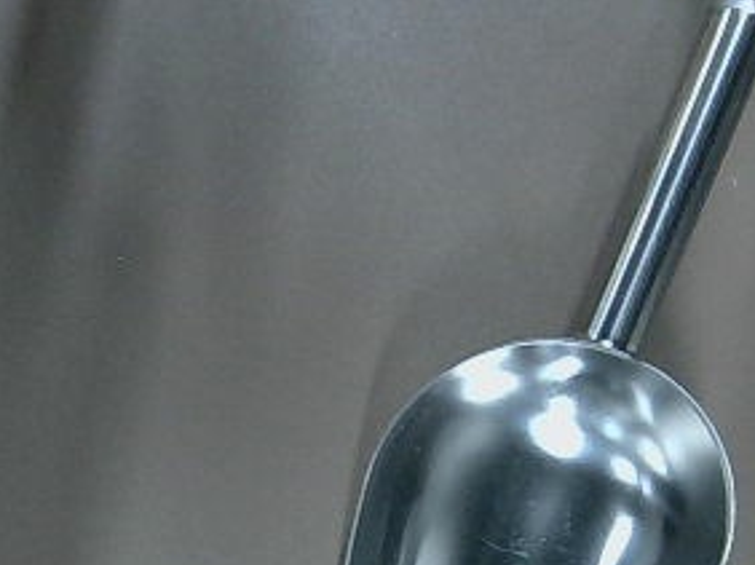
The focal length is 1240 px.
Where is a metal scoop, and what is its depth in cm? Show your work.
Pixel: (547, 507)
Edge pixels: (486, 354), (733, 515)
Apparent span = sqrt((733 - 486)^2 + (515 - 354)^2) = 295 px
Physical span ≈ 7.8 cm
Depth = focal length * physical span / apparent span = 1240 * 7.8 / 295 = 32.8 cm
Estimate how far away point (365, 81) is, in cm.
36.8
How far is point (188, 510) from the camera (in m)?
0.37
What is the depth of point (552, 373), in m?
0.33
